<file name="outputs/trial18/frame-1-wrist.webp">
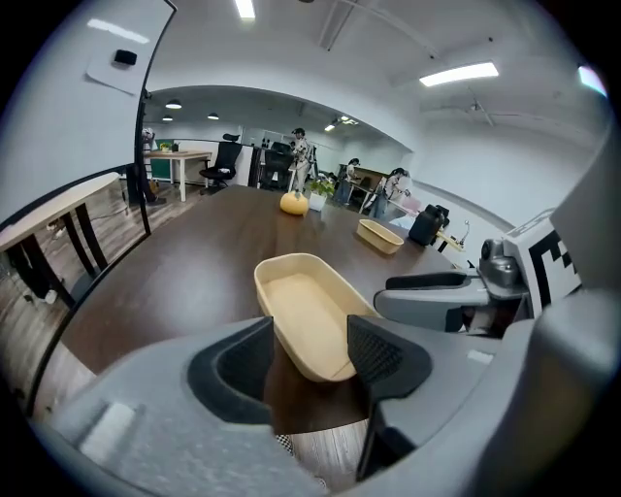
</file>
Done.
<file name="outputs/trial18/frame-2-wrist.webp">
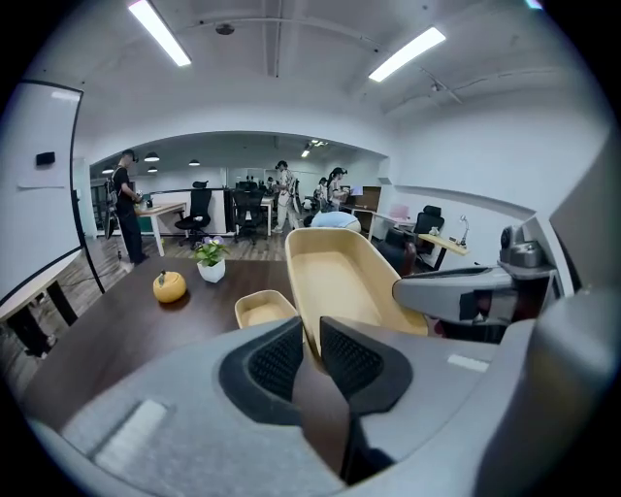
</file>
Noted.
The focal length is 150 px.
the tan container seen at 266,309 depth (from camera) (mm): 339
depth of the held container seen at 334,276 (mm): 170
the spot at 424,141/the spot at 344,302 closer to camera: spot at 344,302
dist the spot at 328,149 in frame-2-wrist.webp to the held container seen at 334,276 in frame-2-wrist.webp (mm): 6319
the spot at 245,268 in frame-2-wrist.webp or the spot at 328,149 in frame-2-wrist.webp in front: spot at 245,268 in frame-2-wrist.webp
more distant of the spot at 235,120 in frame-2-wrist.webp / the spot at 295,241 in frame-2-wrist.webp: spot at 235,120 in frame-2-wrist.webp
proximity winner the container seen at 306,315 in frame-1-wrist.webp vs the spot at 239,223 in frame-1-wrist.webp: container seen at 306,315 in frame-1-wrist.webp
